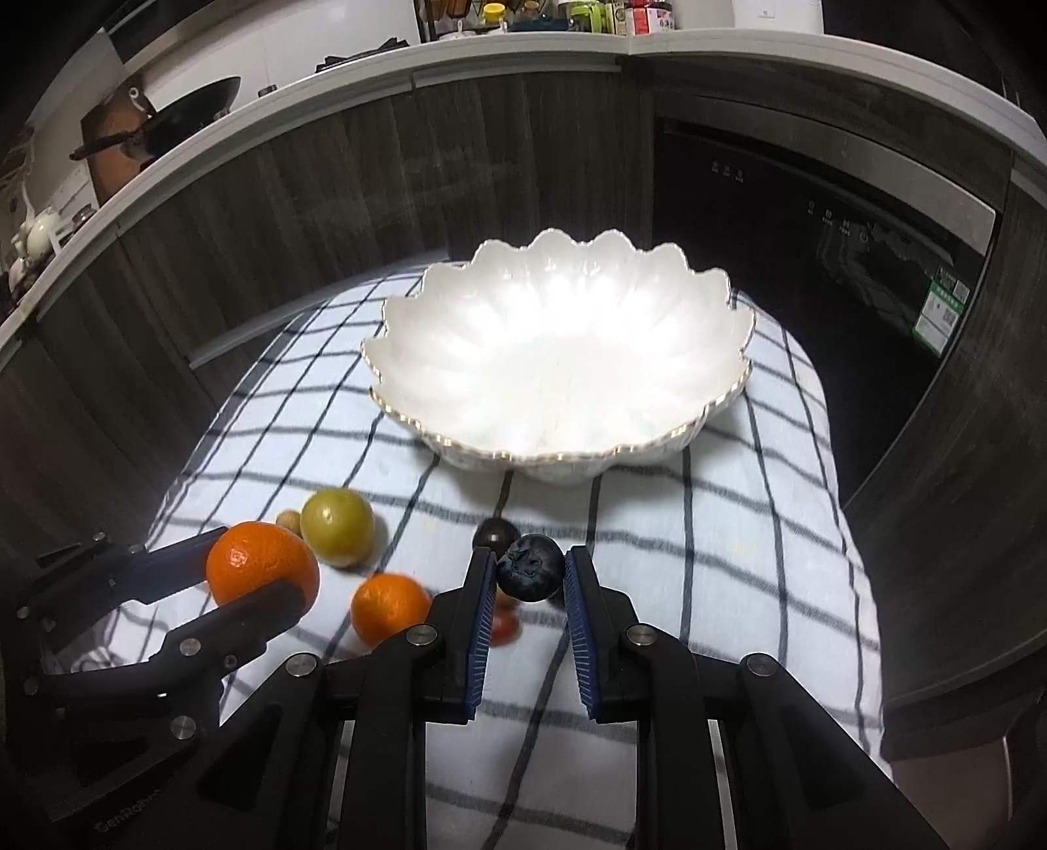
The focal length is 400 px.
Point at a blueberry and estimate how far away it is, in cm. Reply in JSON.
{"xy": [529, 571], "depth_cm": 11.4}
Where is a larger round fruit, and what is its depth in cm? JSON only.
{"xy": [248, 556], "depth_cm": 11.1}
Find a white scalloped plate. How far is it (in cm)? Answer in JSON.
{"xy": [557, 358], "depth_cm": 33.0}
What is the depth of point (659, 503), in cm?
23.8
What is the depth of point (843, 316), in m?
0.359
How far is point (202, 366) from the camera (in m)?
0.611
